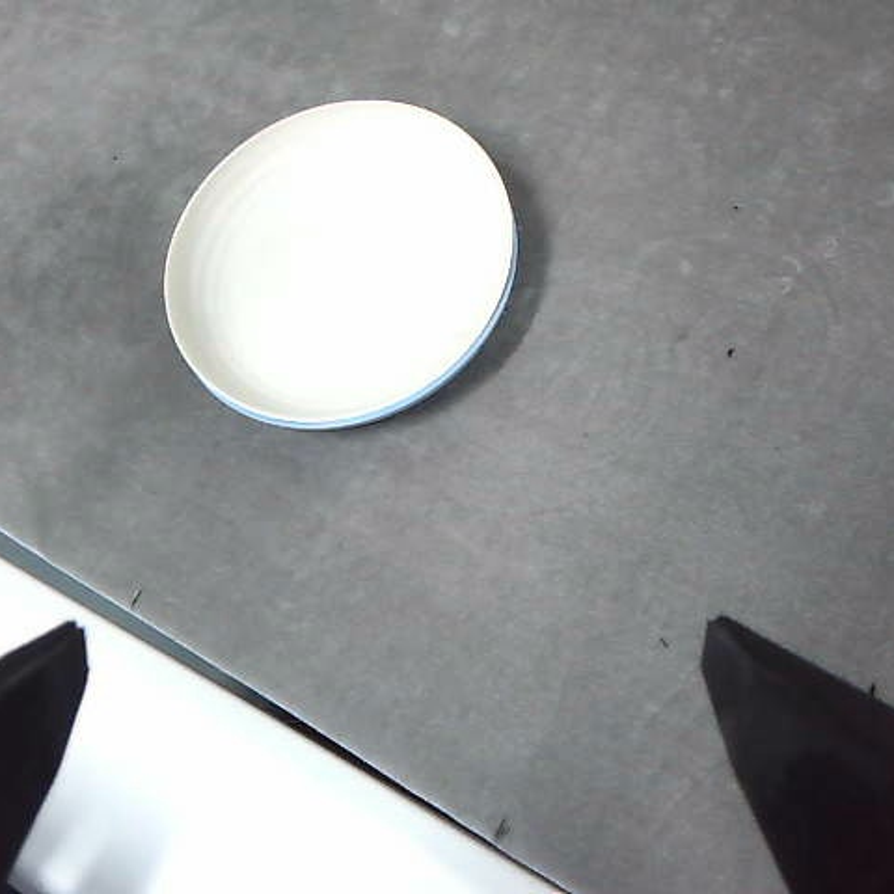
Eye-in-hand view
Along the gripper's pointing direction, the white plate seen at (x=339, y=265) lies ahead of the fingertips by 391 mm.
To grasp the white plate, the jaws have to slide left.
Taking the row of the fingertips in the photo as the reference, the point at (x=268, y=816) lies below it.
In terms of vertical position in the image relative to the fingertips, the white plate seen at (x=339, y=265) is further up.
